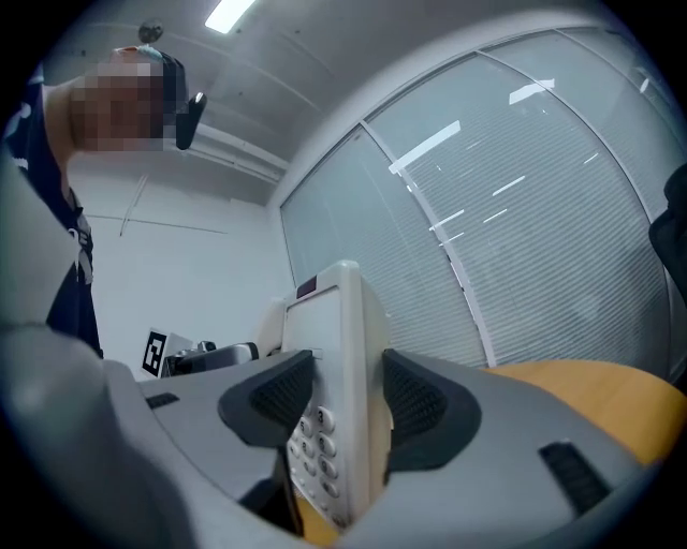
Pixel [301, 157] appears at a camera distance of 135.0 centimeters.
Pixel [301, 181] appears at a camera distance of 130.3 centimeters.
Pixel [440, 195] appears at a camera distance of 65.5 centimeters.
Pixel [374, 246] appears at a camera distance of 87.6 centimeters.
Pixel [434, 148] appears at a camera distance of 65.7 centimeters.
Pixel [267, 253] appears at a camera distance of 148.0 centimeters.
